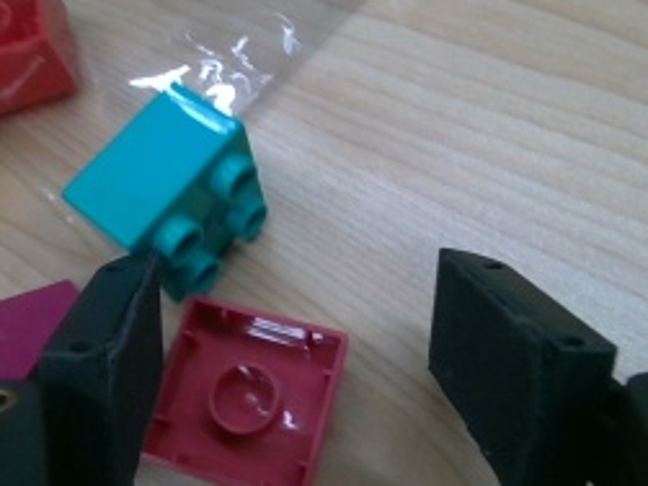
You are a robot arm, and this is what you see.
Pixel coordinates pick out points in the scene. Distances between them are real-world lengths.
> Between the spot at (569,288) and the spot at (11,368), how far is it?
10.8 centimetres
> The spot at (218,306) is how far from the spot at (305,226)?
3.1 centimetres
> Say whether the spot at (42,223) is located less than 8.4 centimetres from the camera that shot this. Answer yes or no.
No
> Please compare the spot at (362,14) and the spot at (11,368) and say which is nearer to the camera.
The spot at (11,368)
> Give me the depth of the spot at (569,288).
12.0 centimetres
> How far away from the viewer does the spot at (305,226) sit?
12.8 centimetres
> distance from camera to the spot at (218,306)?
10.6 centimetres
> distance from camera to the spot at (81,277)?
12.4 centimetres
